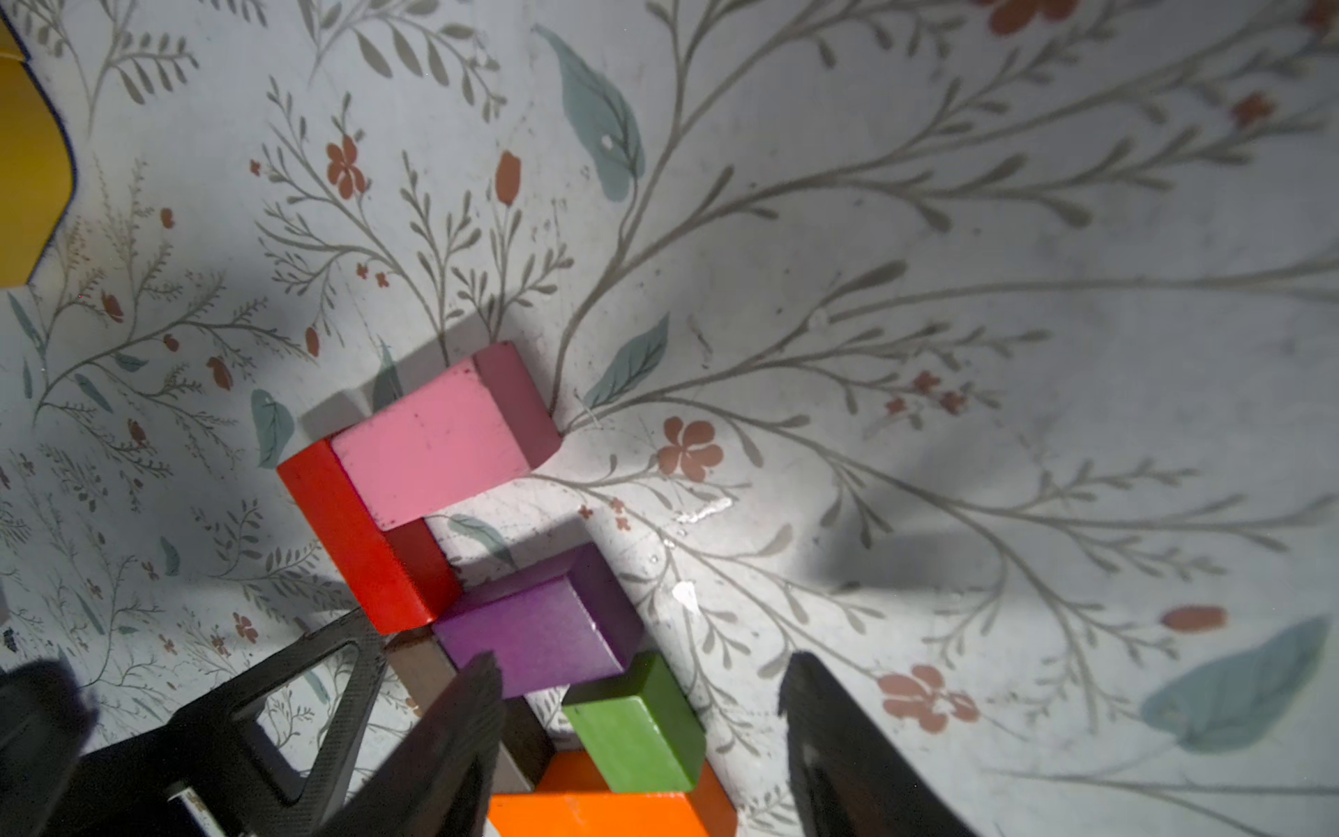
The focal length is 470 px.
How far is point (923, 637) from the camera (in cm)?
10.5
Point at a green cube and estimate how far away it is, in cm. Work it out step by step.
Location: (630, 713)
Endpoints: (610, 678), (674, 791)
Span in the image = sqrt((674 - 610)**2 + (791 - 678)**2) = 130 px
Physical span ~ 3.4 cm
Depth = focal length * physical span / span in the image = 470 * 3.4 / 130 = 12.3 cm
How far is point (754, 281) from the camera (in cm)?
9.3
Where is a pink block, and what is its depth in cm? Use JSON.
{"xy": [467, 434], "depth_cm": 11.2}
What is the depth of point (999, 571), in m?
0.10
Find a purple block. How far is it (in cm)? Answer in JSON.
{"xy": [555, 617], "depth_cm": 12.5}
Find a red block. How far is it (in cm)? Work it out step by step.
Location: (392, 565)
Endpoints: (316, 442), (429, 622)
Span in the image = sqrt((429 - 316)**2 + (622 - 442)**2) = 213 px
Physical span ~ 6.0 cm
Depth = focal length * physical span / span in the image = 470 * 6.0 / 213 = 13.2 cm
